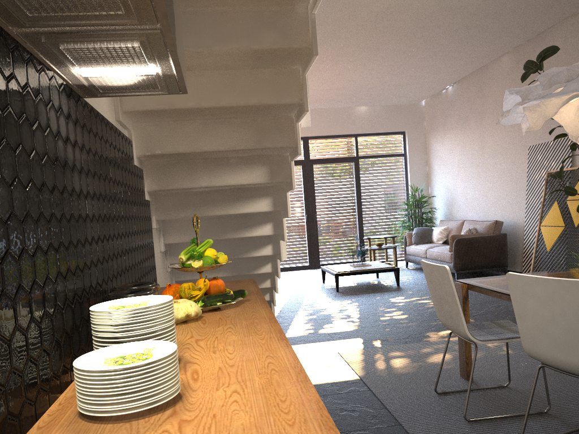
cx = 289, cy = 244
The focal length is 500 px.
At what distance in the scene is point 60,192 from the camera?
1.34m

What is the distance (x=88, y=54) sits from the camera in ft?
4.01

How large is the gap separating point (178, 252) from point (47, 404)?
9.04 ft

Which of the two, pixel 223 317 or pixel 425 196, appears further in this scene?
pixel 425 196

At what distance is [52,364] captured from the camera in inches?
46.1

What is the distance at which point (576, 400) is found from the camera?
3063mm

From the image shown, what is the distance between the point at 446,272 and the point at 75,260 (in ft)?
6.84

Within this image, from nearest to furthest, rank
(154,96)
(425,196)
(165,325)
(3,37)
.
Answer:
(3,37)
(165,325)
(154,96)
(425,196)

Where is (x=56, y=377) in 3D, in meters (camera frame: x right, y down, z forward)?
(-0.55, 0.32, 1.19)

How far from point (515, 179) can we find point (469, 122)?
1.81 m

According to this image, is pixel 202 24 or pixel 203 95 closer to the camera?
pixel 202 24

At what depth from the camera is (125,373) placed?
1.04 metres

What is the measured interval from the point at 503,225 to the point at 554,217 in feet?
5.36

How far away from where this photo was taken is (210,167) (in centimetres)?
297

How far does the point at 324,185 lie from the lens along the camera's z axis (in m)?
11.1

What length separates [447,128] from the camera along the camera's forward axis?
1016 centimetres

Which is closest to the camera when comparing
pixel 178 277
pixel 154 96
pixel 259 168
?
pixel 154 96

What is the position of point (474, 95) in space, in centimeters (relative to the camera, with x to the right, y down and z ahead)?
(333, -269, 901)

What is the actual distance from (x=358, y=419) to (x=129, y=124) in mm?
2138

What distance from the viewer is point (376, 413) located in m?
3.12

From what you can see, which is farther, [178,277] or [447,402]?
[178,277]

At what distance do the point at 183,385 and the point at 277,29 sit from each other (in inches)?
61.1

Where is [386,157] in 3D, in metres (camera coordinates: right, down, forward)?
(2.18, -1.96, 11.23)
